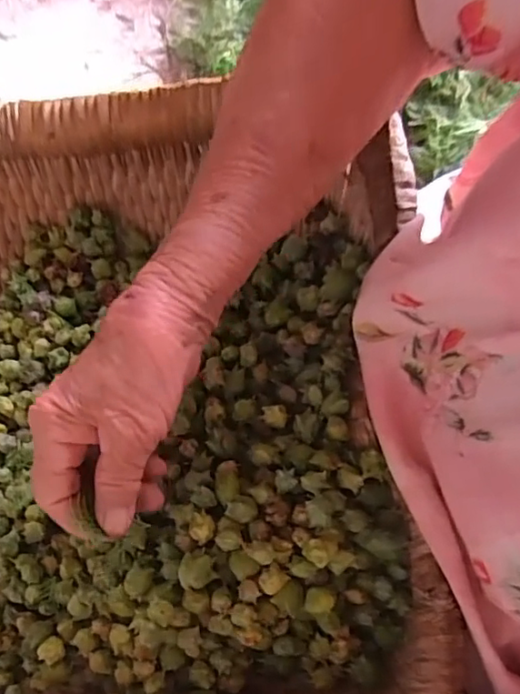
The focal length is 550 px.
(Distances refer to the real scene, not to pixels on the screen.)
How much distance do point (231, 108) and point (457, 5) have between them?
0.303ft

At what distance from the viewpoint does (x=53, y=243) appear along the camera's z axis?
0.410m

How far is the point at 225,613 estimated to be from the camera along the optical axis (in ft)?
0.836

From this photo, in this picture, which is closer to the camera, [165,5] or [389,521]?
[389,521]

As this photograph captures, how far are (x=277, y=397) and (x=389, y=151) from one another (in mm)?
140

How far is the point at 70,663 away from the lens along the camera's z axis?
0.265 metres

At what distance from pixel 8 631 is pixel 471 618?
0.247 metres

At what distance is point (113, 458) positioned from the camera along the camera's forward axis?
240 mm

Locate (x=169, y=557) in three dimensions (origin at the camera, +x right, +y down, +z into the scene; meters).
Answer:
(-0.051, 0.118, 0.281)

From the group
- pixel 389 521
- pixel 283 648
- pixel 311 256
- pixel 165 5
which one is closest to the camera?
pixel 283 648

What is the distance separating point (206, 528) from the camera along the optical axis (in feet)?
0.900

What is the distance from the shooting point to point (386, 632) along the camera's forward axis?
0.279m

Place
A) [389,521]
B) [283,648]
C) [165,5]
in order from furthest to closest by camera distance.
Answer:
[165,5]
[389,521]
[283,648]

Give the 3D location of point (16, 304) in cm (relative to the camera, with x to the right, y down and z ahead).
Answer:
(-18.1, -2.7, 39.7)

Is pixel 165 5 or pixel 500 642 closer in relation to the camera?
pixel 500 642

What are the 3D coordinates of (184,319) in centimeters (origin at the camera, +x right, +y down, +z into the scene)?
(-3.7, -0.8, 25.5)

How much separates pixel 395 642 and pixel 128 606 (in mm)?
143

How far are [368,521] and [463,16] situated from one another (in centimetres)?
21.6

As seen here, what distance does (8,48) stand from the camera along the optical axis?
0.979m

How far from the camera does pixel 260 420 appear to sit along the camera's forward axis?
0.333 m

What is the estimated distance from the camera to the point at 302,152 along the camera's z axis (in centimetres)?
28.0

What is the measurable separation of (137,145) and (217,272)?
16.0 cm
